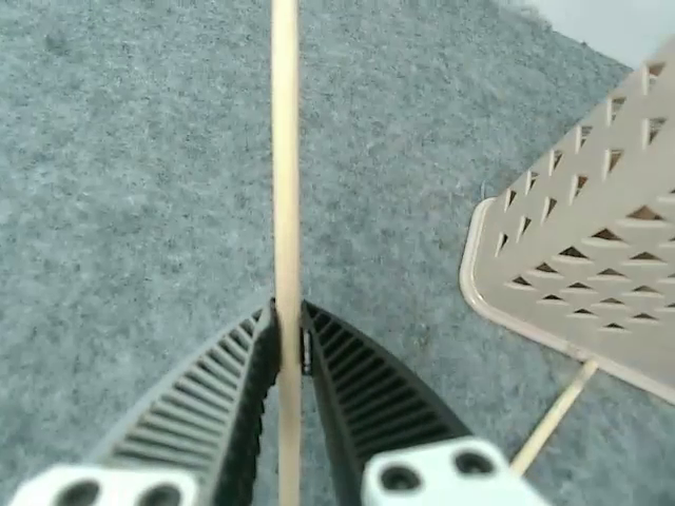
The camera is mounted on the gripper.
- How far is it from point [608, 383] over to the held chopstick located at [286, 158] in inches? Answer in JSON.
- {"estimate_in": 8.2}
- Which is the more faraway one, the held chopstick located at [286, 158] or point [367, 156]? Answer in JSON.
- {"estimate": "point [367, 156]"}
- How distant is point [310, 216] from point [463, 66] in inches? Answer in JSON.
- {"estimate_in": 6.1}
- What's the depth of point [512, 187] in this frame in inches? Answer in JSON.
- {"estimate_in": 9.2}
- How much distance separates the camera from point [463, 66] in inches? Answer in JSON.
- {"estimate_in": 11.9}
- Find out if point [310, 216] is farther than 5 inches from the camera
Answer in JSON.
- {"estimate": true}
